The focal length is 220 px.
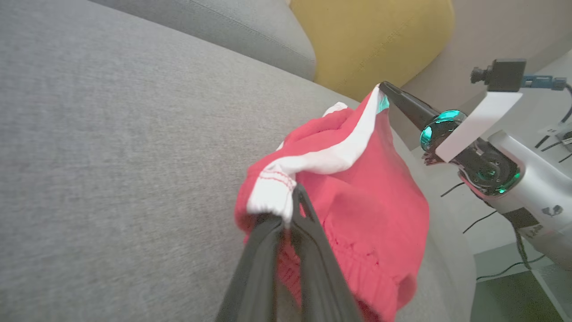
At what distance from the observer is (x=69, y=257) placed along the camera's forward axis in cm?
8.0

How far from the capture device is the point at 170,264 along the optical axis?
0.099 meters

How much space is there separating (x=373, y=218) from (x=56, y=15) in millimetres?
268

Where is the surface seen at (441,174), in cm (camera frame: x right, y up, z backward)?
(70.5, -1.5, -97.8)

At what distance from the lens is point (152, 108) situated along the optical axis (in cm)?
13.9

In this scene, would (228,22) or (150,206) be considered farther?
(228,22)

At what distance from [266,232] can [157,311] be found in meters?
0.061

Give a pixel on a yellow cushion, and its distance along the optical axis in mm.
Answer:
[371, 40], 591 mm

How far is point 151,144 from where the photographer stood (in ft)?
0.408

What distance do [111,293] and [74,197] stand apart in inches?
1.72

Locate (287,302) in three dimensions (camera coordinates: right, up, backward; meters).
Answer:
(0.001, -0.075, -0.124)

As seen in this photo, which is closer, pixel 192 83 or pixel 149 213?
pixel 149 213

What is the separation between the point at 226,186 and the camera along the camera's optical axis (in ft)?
0.458

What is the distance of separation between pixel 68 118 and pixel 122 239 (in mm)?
69

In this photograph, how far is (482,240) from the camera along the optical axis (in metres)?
0.885

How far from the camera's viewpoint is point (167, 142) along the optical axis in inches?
5.17

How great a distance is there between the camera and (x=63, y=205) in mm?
86

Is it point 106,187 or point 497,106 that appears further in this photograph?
point 497,106
